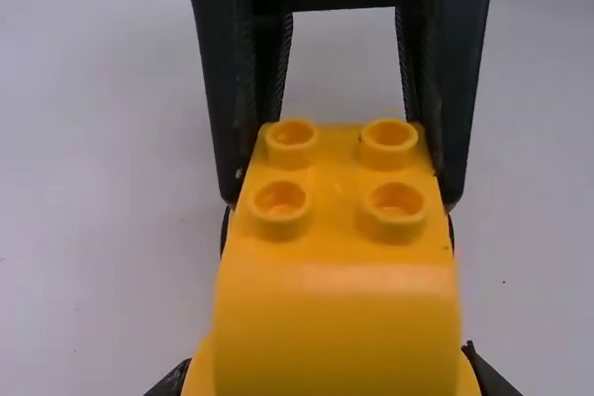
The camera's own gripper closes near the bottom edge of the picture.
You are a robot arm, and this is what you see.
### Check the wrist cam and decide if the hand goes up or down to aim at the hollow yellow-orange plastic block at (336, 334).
up

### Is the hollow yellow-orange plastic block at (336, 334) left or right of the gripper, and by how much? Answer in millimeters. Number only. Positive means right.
+3

